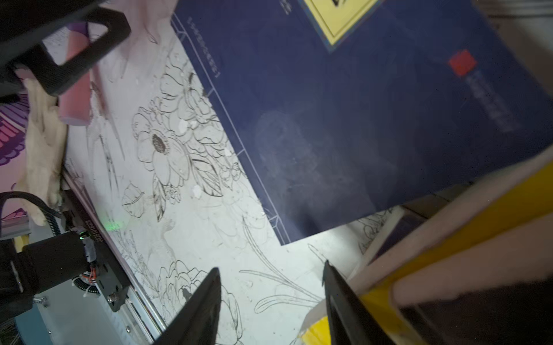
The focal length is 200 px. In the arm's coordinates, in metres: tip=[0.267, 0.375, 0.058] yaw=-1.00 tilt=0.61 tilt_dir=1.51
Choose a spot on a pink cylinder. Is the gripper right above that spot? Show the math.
Pink cylinder: at (75, 98)
Spot straight below the gripper: (297, 244)
Error right in the picture ≈ -0.254 m
Error up in the picture ≈ 0.108 m
Picture right, in the arm's axes = (cos(yaw), sin(yaw)) = (cos(-1.00), sin(-1.00)) = (0.540, -0.841)
Picture up, in the arm's axes = (-sin(yaw), cos(yaw)) = (0.841, 0.540)
Move = error right × picture right + error up × picture up = -0.254 × (0.540, -0.841) + 0.108 × (0.841, 0.540) = (-0.046, 0.272) m
Goal = tip + move = (0.267, 0.375) + (-0.046, 0.272) = (0.221, 0.647) m
Length of the move = √((-0.046)² + 0.272²) = 0.276 m
Lined up (within 0.02 m)? 0.276 ≥ 0.02, so no
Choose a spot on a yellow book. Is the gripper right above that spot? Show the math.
Yellow book: at (316, 334)
Spot straight below the gripper: (297, 244)
Error right in the picture ≈ 0.019 m
Error up in the picture ≈ -0.031 m
Picture right, in the arm's axes = (cos(yaw), sin(yaw)) = (cos(-1.00), sin(-1.00)) = (0.540, -0.841)
Picture up, in the arm's axes = (-sin(yaw), cos(yaw)) = (0.841, 0.540)
Move = error right × picture right + error up × picture up = 0.019 × (0.540, -0.841) + (-0.031) × (0.841, 0.540) = (-0.016, -0.033) m
Goal = tip + move = (0.267, 0.375) + (-0.016, -0.033) = (0.251, 0.342) m
Length of the move = √((-0.016)² + (-0.033)²) = 0.037 m
Lined up (within 0.02 m)? 0.037 ≥ 0.02, so no
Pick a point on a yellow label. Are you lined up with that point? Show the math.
Yellow label: at (339, 16)
Spot straight below the gripper: (297, 244)
Error right in the picture ≈ 0.023 m
Error up in the picture ≈ 0.117 m
Picture right, in the arm's axes = (cos(yaw), sin(yaw)) = (cos(-1.00), sin(-1.00)) = (0.540, -0.841)
Picture up, in the arm's axes = (-sin(yaw), cos(yaw)) = (0.841, 0.540)
Move = error right × picture right + error up × picture up = 0.023 × (0.540, -0.841) + 0.117 × (0.841, 0.540) = (0.111, 0.044) m
Goal = tip + move = (0.267, 0.375) + (0.111, 0.044) = (0.378, 0.419) m
Length of the move = √(0.111² + 0.044²) = 0.119 m
Lined up (within 0.02 m)? 0.119 ≥ 0.02, so no
